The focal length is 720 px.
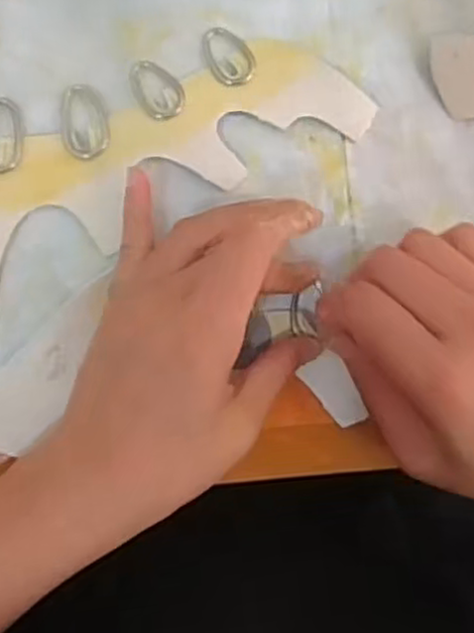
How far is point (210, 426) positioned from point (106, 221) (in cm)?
10.5

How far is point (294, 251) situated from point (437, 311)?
0.082m

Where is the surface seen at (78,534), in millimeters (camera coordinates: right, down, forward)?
(-57, 78, 276)

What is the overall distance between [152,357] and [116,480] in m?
0.046

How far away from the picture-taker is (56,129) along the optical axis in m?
0.313

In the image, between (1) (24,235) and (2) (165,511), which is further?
(1) (24,235)

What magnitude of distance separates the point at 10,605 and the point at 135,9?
24.7cm

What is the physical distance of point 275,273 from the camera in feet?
0.969

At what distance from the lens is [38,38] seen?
1.026ft

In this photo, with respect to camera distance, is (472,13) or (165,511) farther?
(472,13)

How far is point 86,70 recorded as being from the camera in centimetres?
31.3

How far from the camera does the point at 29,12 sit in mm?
313

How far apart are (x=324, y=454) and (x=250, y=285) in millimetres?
104

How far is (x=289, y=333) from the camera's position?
1.062 ft

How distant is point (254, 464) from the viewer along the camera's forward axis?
0.326 meters

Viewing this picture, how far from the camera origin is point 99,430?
271mm

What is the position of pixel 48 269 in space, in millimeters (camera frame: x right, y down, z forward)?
(-82, -21, 316)

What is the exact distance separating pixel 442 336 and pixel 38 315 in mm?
169

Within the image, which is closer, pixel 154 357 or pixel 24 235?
pixel 154 357

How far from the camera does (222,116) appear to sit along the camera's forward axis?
31.6cm

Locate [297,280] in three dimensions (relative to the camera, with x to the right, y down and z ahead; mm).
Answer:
(26, -16, 307)
